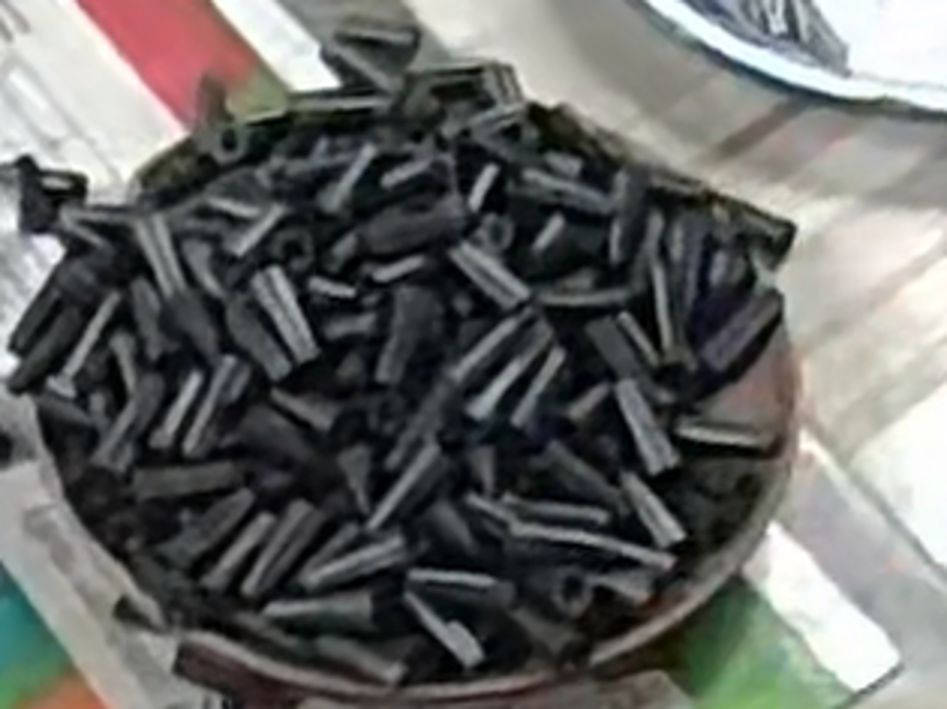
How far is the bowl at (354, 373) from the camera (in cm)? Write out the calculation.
Edges: (6, 377), (792, 377)
Physical size ≈ 12.1 cm
Apparent size = 792 - 6 = 786 px
Focal length ≈ 2250 px
Distance from the camera = focal length · physical size / apparent size = 2250 · 12.1 / 786 = 34.6 cm
